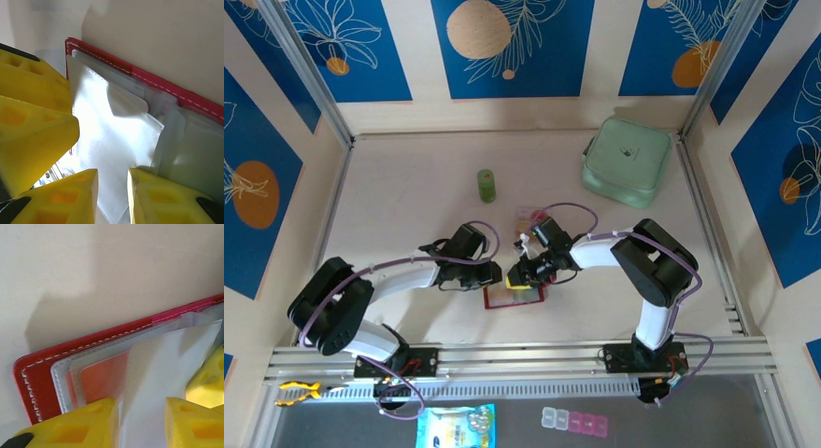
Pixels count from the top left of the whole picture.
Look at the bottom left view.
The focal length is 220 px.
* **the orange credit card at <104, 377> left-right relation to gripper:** left
